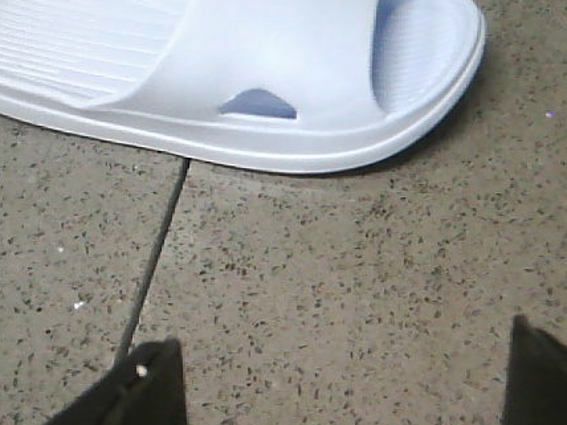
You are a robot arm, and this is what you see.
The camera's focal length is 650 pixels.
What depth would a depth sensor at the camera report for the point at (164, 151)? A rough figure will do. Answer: 29 cm.
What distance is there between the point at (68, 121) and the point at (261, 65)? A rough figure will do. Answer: 9 cm.
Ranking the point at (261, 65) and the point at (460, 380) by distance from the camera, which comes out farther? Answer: The point at (261, 65).
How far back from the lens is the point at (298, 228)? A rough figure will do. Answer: 26 cm.
